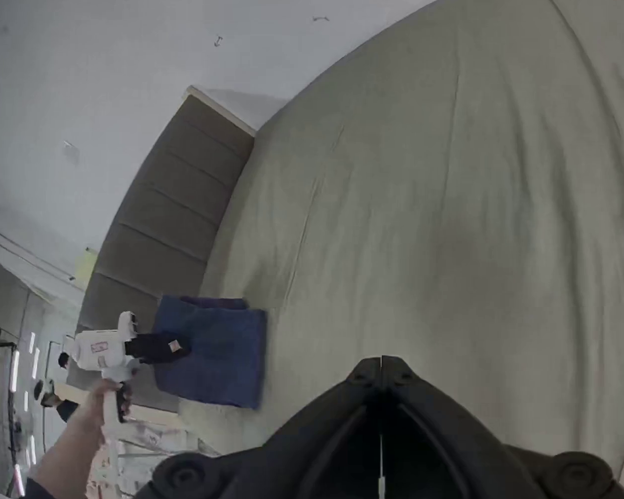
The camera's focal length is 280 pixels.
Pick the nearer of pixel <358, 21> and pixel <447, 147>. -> It looks like pixel <447, 147> is nearer.
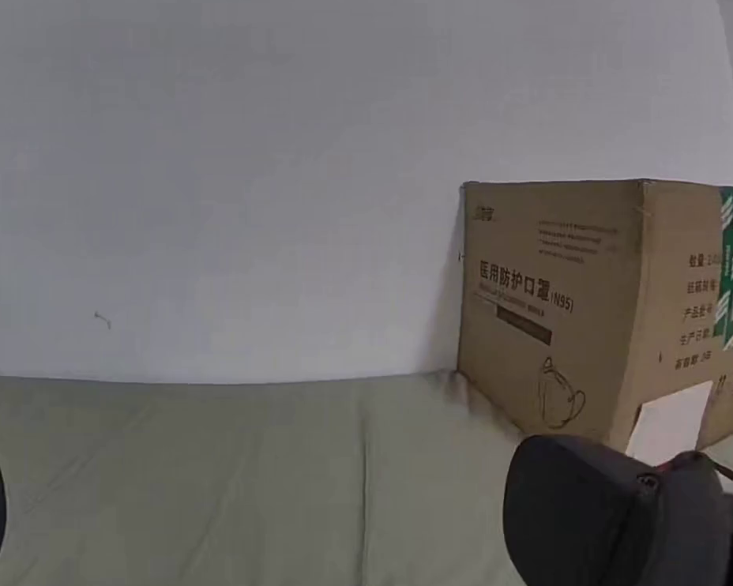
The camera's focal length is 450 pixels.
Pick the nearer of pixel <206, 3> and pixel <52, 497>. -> It looks like pixel <52, 497> is nearer.
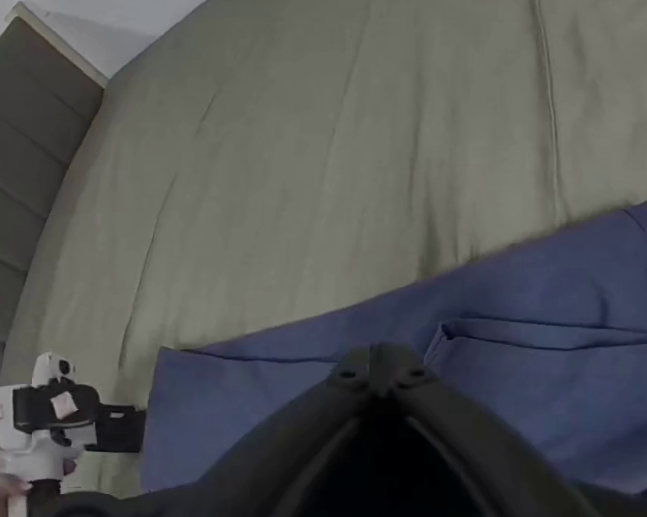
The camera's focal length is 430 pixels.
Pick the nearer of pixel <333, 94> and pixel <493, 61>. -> It looks like pixel <493, 61> is nearer.
